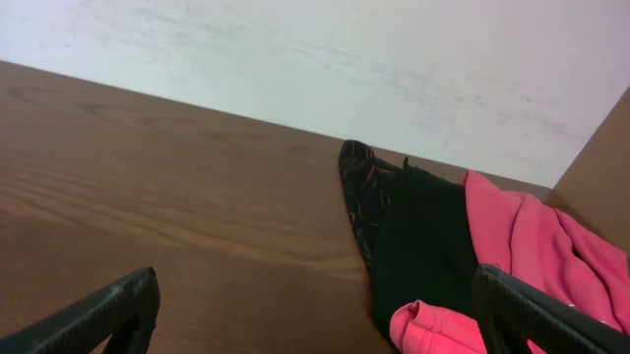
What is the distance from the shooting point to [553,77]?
549 mm

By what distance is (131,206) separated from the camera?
0.342 meters

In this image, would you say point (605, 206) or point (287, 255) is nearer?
point (287, 255)

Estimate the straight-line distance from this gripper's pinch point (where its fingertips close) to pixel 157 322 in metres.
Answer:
0.208

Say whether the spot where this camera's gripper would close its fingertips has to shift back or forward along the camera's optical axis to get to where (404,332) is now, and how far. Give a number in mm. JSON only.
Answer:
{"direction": "forward", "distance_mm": 145}

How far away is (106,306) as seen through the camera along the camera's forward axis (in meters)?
0.072

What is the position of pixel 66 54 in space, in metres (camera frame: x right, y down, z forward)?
(-0.435, -0.215, 0.560)

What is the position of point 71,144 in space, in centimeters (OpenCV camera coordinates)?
(-31.1, -4.1, 40.9)

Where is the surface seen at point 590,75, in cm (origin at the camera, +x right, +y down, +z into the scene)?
(48.0, -17.4, 54.6)

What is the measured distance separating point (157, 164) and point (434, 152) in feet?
1.622

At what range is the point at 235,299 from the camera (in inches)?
10.97

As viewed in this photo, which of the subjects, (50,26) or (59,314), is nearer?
(59,314)

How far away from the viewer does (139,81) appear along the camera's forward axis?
1.899 ft

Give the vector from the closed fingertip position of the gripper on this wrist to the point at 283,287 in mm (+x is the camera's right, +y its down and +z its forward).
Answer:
(-27, 71, 206)

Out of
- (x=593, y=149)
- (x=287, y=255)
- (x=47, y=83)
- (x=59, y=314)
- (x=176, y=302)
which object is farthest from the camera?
(x=593, y=149)

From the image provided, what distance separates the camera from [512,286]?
78 millimetres

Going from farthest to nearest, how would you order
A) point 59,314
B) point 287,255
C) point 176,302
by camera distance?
1. point 287,255
2. point 176,302
3. point 59,314

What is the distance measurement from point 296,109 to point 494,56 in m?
0.352

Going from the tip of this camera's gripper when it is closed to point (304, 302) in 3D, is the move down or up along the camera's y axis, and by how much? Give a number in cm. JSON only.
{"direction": "down", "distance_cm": 8.1}

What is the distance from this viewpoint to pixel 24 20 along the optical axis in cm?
53.6

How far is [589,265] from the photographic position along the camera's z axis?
38.6 centimetres

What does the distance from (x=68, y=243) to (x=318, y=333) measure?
0.238 meters

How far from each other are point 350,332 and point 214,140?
1.166ft

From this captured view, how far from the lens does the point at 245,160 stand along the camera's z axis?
1.566ft

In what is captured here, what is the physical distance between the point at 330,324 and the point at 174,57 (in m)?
0.506

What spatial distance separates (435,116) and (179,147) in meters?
0.448

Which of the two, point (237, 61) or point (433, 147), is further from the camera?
point (433, 147)
